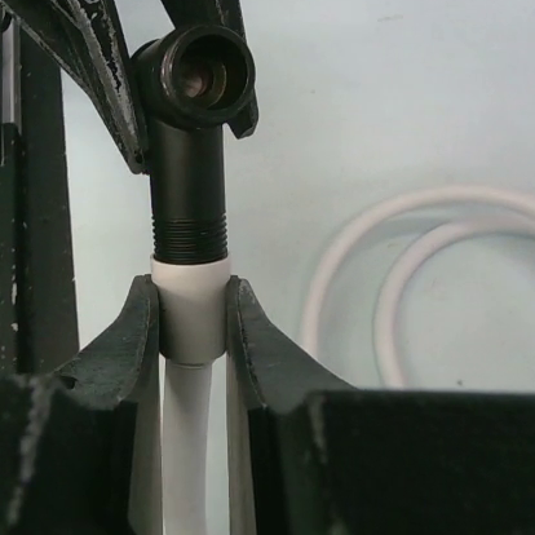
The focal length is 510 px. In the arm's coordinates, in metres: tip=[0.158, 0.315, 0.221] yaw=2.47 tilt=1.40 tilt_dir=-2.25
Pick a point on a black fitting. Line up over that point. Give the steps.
Black fitting: pixel (194, 73)
Going straight down, the gripper lands at: (198, 289)
Gap right in the image: about -0.002 m
Gap up in the image: about 0.032 m
Image right, in the arm's axes = (cos(yaw), sin(yaw)) = (cos(2.47), sin(2.47)) = (-0.783, 0.622)
Image up, in the arm's axes = (-sin(yaw), cos(yaw)) = (-0.622, -0.783)
Move = gap right * image right + gap up * image up = -0.002 * (-0.783, 0.622) + 0.032 * (-0.622, -0.783) = (-0.018, -0.026) m
Goal = tip + move = (0.158, 0.315) + (-0.018, -0.026) = (0.140, 0.289) m
Length of the move = sqrt((-0.018)^2 + (-0.026)^2) = 0.032 m
Lined up before the move (within 0.02 m)? 0.032 >= 0.02, so no
